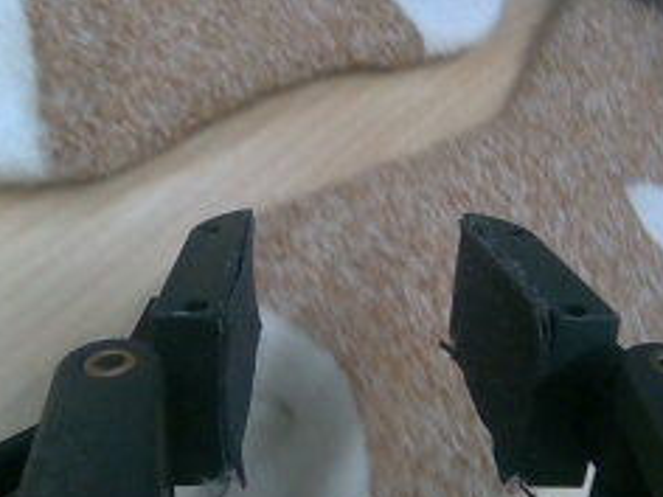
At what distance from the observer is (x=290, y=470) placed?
13.9cm

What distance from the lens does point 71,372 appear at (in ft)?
0.212

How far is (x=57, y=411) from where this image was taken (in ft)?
0.193

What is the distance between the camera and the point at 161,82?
0.168m

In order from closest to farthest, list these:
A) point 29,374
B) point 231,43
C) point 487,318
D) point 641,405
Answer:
point 641,405 < point 487,318 < point 29,374 < point 231,43

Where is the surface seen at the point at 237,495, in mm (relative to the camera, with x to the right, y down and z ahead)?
(-21, 54, 133)

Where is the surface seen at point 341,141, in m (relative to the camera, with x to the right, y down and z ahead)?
(0.003, -0.033, 0.191)

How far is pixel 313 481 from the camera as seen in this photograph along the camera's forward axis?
0.456 feet

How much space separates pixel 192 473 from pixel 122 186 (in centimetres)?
10.6

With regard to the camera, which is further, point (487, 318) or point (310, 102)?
point (310, 102)

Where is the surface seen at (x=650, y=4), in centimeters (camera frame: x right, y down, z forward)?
(12.5, -9.6, 24.4)

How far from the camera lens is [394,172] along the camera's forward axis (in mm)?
174

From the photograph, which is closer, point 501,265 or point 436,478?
point 501,265

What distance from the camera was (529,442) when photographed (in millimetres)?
72

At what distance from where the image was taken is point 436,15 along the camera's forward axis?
0.693ft

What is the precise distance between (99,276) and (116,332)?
0.016 m

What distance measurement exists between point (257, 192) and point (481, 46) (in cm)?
11.5

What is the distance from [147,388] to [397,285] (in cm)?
10.4

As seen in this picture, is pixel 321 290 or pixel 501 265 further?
pixel 321 290

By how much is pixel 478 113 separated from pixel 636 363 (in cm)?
16.0

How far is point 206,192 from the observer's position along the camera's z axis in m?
0.168

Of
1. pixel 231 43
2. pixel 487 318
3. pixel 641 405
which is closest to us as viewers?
pixel 641 405

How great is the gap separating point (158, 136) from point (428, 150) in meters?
0.078
